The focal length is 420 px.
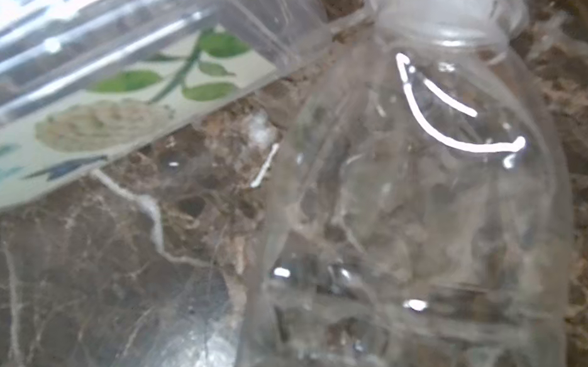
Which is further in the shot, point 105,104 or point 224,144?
point 224,144

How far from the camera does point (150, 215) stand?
4.98 inches

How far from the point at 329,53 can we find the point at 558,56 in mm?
57

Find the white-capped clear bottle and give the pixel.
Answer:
(407, 225)

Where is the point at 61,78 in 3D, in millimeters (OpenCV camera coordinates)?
(-36, -16, 79)

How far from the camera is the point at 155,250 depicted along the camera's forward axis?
126 millimetres

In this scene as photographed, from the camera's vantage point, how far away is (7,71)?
7.8cm

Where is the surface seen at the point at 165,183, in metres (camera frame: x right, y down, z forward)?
(-0.033, 0.000, 0.125)

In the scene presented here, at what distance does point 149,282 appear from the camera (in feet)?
0.416

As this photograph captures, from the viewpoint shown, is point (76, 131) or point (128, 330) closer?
point (76, 131)

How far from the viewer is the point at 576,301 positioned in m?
0.089

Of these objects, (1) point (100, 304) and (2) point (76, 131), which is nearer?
(2) point (76, 131)

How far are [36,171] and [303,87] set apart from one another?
0.059 metres

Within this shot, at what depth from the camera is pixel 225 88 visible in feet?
0.314

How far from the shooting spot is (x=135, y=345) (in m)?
0.128

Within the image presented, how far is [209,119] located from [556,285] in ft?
0.315

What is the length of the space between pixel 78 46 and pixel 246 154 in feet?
0.160

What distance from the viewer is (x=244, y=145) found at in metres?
0.117
